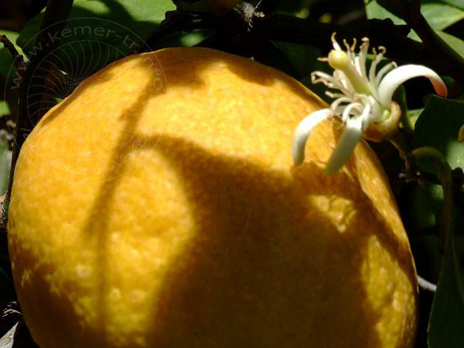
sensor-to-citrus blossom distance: 22.7 cm.
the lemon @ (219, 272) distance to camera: 21.3 cm.
